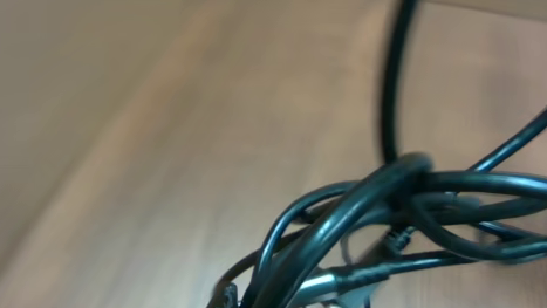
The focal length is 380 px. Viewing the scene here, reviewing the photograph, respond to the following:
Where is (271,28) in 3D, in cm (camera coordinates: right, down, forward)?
(-0.6, -26.7, 82.3)

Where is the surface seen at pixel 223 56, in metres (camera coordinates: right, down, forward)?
(-0.103, -0.196, 0.774)

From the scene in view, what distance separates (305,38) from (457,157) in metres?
0.381

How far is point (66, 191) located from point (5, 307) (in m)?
0.186

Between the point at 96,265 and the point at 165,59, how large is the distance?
1.417ft

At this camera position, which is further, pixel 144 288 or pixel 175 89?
pixel 175 89

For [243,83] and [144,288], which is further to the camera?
[243,83]

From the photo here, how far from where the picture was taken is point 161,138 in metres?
0.657

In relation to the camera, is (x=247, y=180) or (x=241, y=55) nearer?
(x=247, y=180)

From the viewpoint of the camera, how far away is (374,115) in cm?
67.9

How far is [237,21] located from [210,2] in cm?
9.8

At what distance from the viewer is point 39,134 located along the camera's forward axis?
0.537 m

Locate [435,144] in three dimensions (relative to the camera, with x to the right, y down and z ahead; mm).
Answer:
(267, -15, 643)

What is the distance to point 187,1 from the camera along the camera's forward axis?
85.0 centimetres

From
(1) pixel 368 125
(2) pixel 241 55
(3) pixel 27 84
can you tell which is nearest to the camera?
(3) pixel 27 84

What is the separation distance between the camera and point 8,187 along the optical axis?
50.7 cm

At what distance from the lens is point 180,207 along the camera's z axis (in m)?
0.580

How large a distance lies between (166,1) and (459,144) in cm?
61.1

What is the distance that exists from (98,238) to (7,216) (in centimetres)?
12.7

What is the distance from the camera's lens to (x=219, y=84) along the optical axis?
28.75 inches

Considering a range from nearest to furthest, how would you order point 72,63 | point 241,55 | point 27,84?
point 27,84 < point 72,63 < point 241,55

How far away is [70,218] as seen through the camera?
1.872ft

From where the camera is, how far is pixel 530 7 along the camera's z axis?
0.805 metres
